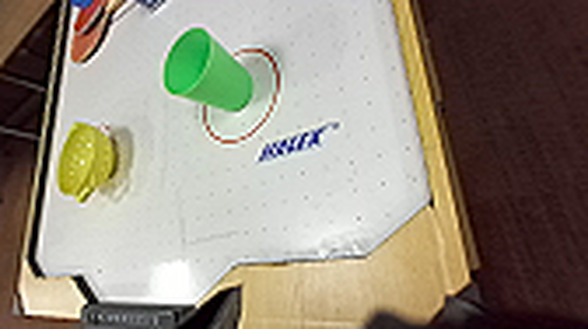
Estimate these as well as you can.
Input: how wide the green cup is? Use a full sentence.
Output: The green cup is approximately 61 millimetres in width.
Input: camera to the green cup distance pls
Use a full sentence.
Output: The green cup sits 316 millimetres from the camera.
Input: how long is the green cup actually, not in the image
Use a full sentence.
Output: From one end to the other, the green cup is roughly 99 millimetres.
